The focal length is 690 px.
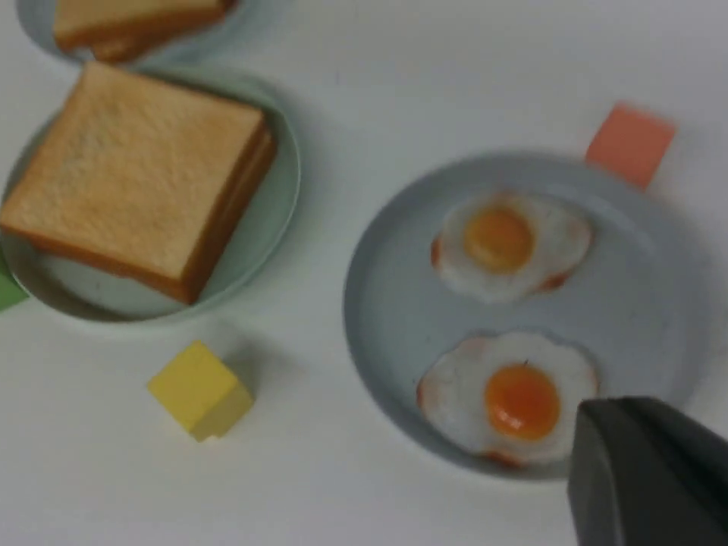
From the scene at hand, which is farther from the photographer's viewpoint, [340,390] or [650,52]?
[650,52]

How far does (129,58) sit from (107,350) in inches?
8.48

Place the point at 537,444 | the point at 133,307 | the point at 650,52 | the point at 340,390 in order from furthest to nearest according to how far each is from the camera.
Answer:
1. the point at 650,52
2. the point at 133,307
3. the point at 340,390
4. the point at 537,444

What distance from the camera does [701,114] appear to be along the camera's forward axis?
431 mm

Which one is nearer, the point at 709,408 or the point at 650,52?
the point at 709,408

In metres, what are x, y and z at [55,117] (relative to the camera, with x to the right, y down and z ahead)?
(-0.185, -0.093, 0.413)

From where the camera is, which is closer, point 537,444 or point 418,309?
point 537,444

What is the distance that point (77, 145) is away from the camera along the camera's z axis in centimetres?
40.3

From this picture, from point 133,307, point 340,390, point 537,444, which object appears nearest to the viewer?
point 537,444

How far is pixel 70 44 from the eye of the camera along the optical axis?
471 millimetres

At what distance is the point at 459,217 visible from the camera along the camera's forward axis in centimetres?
40.1

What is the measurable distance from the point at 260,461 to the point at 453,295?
0.451 feet

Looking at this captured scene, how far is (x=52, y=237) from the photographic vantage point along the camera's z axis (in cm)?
37.8

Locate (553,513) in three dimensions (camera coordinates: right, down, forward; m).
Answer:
(0.091, 0.115, 0.331)

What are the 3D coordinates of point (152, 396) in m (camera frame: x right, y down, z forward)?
(-0.117, 0.068, 0.377)

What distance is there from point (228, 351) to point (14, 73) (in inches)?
11.21

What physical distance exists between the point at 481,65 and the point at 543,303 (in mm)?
179

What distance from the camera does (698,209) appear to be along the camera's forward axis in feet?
1.32

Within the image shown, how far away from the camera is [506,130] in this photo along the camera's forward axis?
439mm

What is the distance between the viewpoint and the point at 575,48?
0.46 meters

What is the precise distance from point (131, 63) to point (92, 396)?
0.24 meters

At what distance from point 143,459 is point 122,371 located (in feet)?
0.18

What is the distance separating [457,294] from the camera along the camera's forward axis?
384 mm
